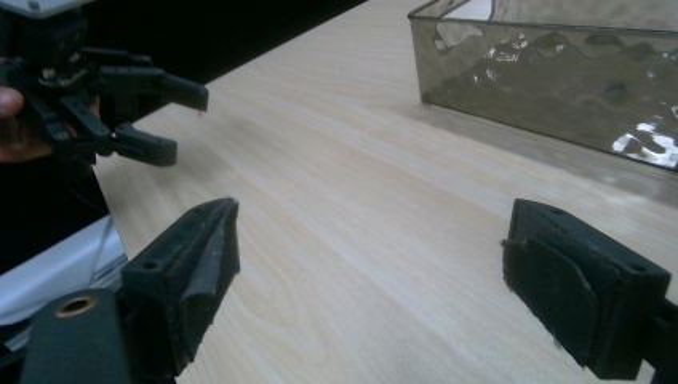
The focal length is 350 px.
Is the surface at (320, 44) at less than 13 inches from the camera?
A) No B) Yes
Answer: A) No
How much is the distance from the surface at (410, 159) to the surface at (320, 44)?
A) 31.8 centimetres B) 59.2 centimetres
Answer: A) 31.8 centimetres
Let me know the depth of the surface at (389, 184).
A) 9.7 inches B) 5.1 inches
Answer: A) 9.7 inches
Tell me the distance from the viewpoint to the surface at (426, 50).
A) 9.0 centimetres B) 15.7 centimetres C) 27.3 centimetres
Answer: C) 27.3 centimetres
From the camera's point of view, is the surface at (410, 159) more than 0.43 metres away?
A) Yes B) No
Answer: B) No
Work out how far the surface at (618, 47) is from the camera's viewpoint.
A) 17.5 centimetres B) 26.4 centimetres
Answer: A) 17.5 centimetres
